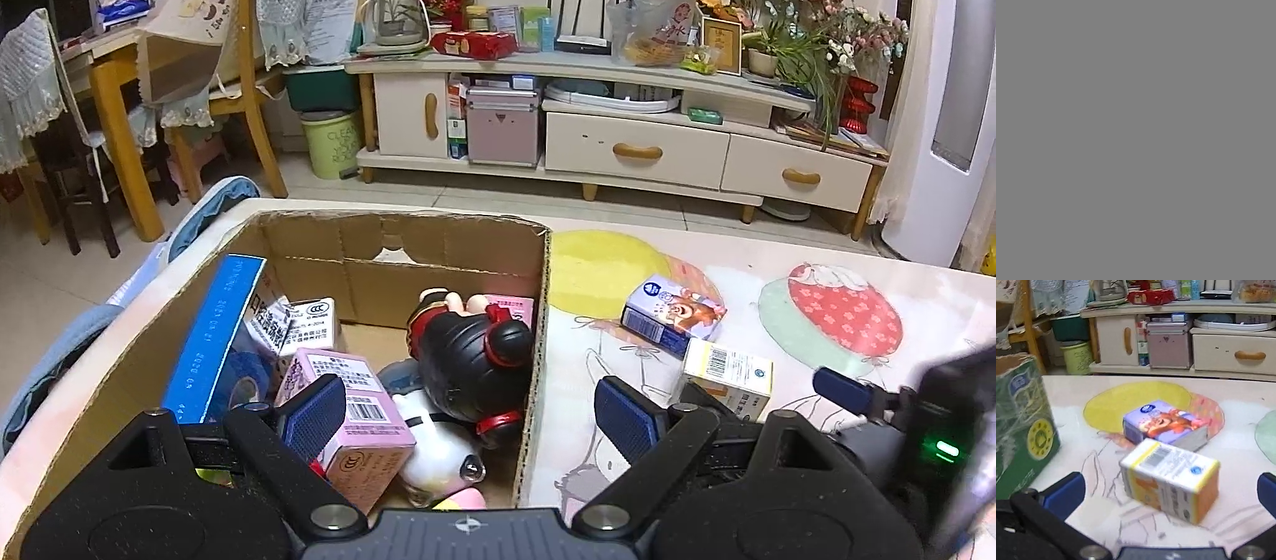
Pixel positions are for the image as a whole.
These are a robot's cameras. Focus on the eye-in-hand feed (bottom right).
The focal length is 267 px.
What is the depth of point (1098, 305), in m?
1.333
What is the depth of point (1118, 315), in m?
1.279
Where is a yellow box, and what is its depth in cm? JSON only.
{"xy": [1171, 478], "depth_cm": 17.0}
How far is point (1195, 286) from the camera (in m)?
1.280
